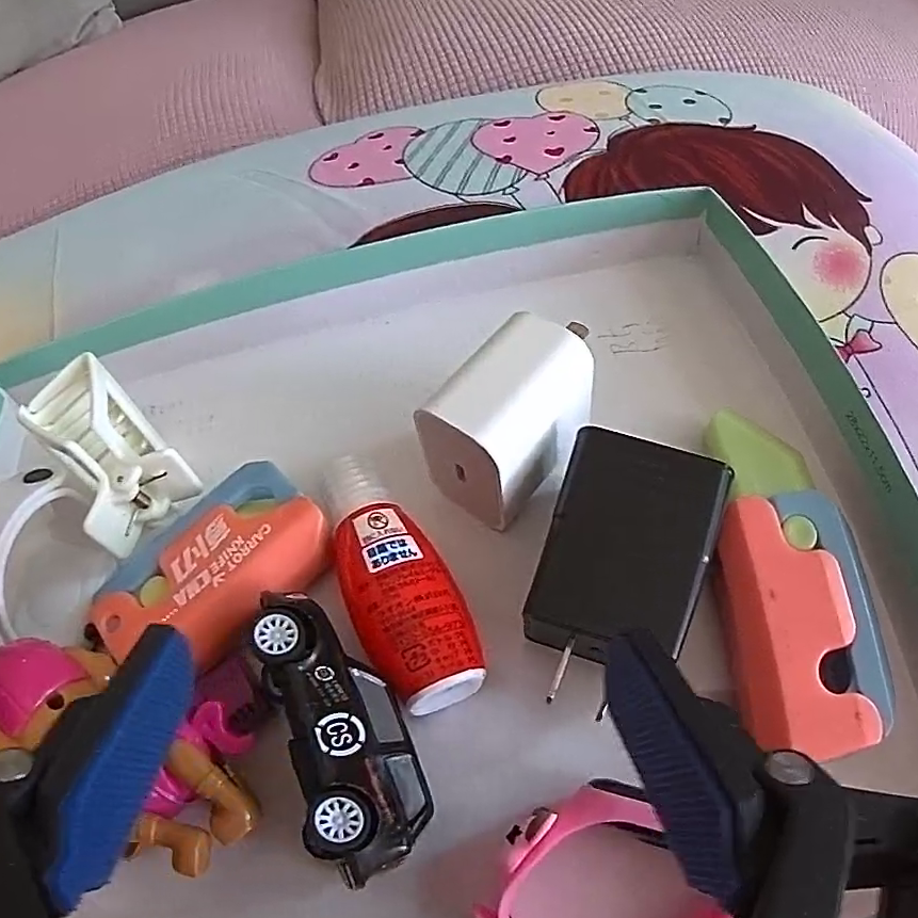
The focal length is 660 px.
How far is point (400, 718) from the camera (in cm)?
13.9
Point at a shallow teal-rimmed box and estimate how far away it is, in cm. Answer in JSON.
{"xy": [754, 279], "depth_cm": 19.1}
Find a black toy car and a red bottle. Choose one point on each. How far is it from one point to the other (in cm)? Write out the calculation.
Black toy car: pixel (337, 737), depth ≈ 12.8 cm
Red bottle: pixel (408, 589), depth ≈ 15.5 cm
Gap in the image plane ≈ 3.1 cm
Depth gap = 15.5 - 12.8 = 2.7 cm
Total distance = √(gap in the image plane² + depth gap²) = √(3.1² + 2.7²) = 4.1 cm
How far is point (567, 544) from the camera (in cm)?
14.5
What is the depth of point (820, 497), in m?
0.146
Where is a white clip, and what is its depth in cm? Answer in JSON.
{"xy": [98, 441], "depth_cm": 17.0}
